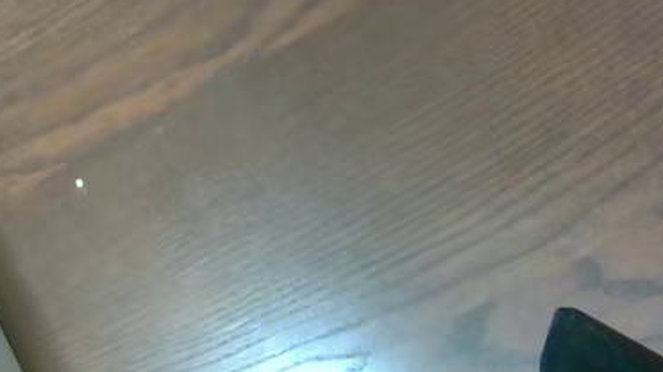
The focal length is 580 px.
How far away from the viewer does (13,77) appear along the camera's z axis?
13.19 inches

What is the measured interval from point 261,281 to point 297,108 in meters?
0.103

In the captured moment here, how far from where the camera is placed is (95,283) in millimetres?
344

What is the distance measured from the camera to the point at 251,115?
334 mm

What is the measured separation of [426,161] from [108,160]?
0.614 ft

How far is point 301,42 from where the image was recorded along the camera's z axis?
330 millimetres

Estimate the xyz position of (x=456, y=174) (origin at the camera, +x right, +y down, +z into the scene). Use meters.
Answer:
(0.068, -0.007, 0.333)

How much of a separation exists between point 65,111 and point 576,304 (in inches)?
12.31

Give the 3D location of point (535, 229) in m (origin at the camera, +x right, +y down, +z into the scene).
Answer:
(0.109, 0.023, 0.335)

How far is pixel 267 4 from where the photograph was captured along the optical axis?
32.9 centimetres

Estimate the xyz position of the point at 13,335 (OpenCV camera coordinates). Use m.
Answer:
(-0.199, 0.094, 0.347)

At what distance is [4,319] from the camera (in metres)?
0.346

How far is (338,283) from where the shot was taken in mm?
340

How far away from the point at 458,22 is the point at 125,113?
19.9 cm

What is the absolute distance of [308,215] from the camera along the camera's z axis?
33.7 cm

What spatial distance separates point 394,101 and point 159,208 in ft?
0.493

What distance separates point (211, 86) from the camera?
33.3cm

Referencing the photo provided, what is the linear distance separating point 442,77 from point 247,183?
0.125m
